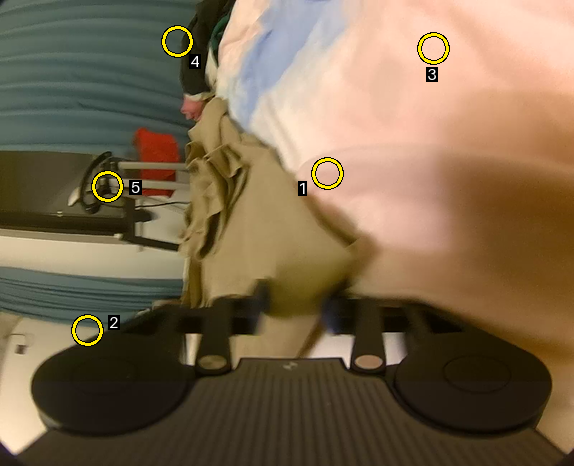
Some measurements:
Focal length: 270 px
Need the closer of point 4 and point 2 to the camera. Point 4, I think.
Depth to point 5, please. 0.835m.
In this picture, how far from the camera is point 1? I'd estimate 0.154m.
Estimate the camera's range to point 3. Point 3 sits about 0.085m away.
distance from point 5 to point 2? Approximately 1.485m.
